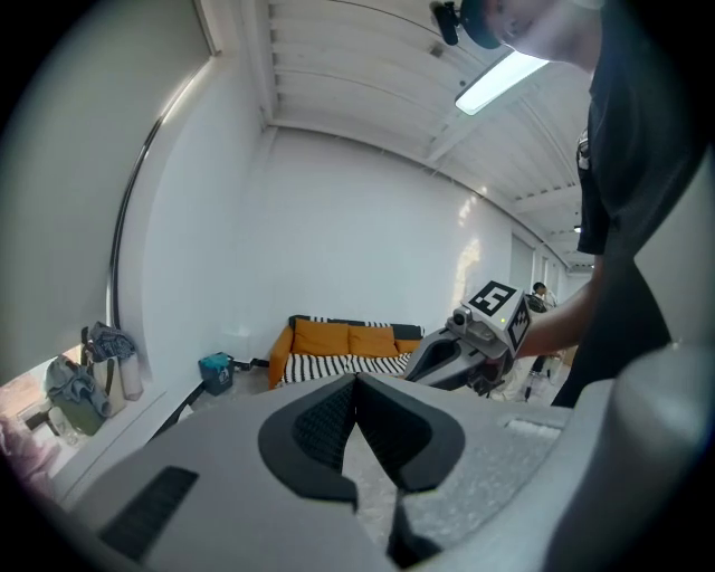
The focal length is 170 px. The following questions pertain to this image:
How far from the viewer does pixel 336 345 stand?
1552 millimetres

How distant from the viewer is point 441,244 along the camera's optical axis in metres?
2.063

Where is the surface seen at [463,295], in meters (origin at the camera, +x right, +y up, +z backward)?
(1.541, -0.136, -2.185)

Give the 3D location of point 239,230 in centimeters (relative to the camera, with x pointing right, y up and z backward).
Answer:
(-120.6, 57.8, -151.6)

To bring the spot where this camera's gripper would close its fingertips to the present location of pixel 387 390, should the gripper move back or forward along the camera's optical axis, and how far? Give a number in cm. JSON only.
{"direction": "back", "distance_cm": 3.1}

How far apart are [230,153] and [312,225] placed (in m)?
1.034

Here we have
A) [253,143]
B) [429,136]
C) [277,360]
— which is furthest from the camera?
[429,136]

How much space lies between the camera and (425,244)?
6.573ft

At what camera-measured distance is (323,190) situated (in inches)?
66.73

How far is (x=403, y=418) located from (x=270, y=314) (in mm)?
1851

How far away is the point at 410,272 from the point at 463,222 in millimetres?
1186

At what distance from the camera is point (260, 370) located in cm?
158.2

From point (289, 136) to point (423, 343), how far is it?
2.455 meters

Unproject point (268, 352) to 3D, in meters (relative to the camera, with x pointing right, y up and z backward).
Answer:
(-0.952, -0.731, -1.669)

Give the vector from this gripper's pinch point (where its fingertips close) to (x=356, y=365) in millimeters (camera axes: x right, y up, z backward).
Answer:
(4, -639, -1273)

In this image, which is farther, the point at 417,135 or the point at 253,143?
the point at 417,135

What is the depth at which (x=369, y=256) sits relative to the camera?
185.4 cm

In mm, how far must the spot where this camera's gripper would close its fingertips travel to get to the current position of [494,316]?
176

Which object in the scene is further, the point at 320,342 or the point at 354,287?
the point at 354,287

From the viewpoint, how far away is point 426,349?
0.231m

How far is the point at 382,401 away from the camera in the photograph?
75mm

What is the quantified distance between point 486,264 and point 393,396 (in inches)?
120.04

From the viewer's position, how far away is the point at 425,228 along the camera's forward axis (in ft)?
6.535

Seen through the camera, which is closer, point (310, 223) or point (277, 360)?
point (277, 360)

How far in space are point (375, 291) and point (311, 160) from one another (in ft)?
5.531

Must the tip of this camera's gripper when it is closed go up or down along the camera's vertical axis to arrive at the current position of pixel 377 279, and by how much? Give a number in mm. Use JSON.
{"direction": "up", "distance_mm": 123}

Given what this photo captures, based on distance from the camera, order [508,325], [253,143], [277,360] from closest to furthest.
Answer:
[508,325] < [277,360] < [253,143]
